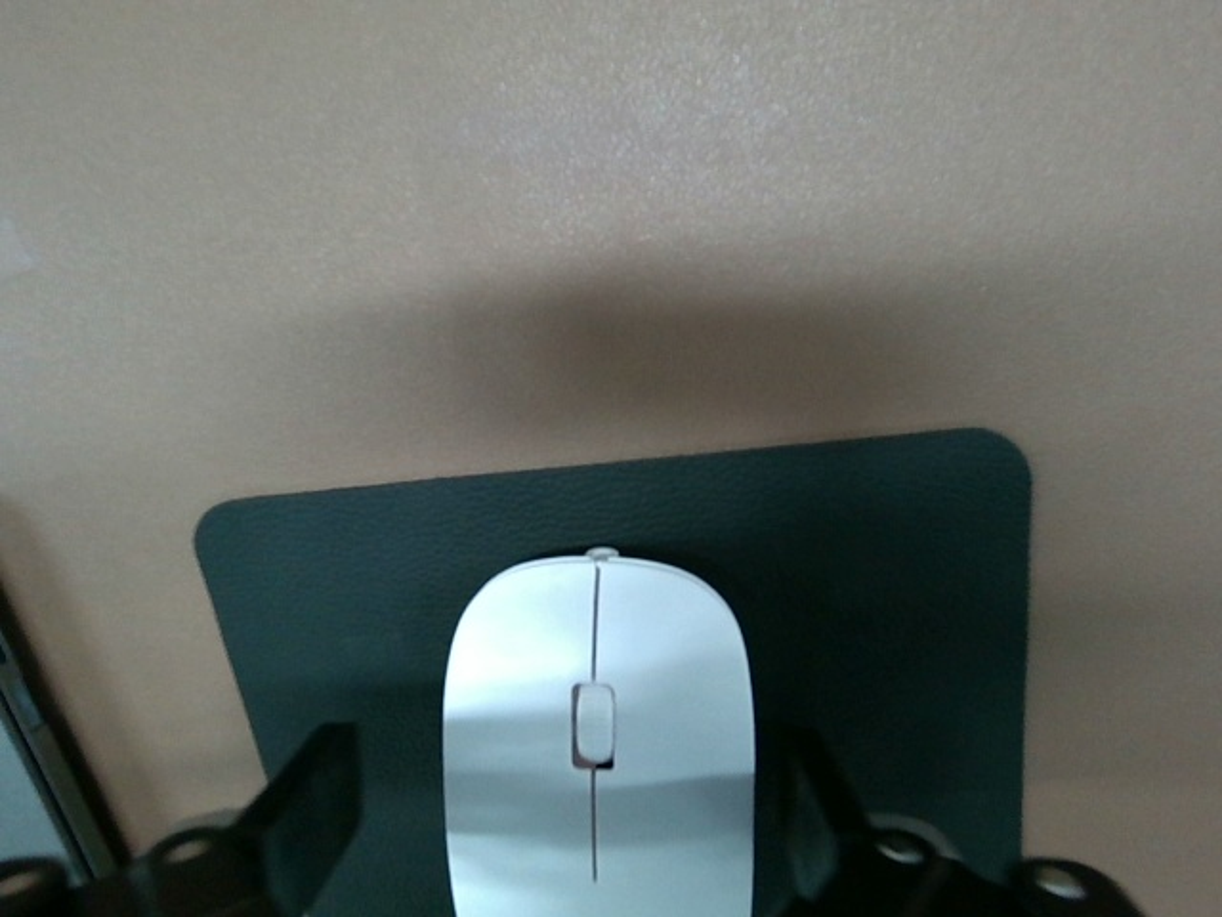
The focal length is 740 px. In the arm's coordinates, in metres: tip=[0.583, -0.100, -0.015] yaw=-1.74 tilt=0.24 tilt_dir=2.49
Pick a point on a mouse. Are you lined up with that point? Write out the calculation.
Mouse: at (600, 717)
Going straight down, the gripper lands at: (570, 746)
Error right in the picture ~ 0.010 m
Error up in the picture ~ 0.023 m
Picture right, in the arm's axes = (cos(yaw), sin(yaw)) = (cos(-1.74), sin(-1.74)) = (-0.168, -0.986)
Picture up, in the arm's axes = (-sin(yaw), cos(yaw)) = (0.986, -0.168)
Move = error right * picture right + error up * picture up = 0.010 * (-0.168, -0.986) + 0.023 * (0.986, -0.168) = (0.021, -0.014) m
Target = tip + move = (0.583, -0.100) + (0.021, -0.014) = (0.604, -0.114) m
Distance to move = sqrt(0.021**2 + (-0.014)**2) = 0.025 m
Lined up (within 0.02 m)? 0.025 >= 0.02, so no
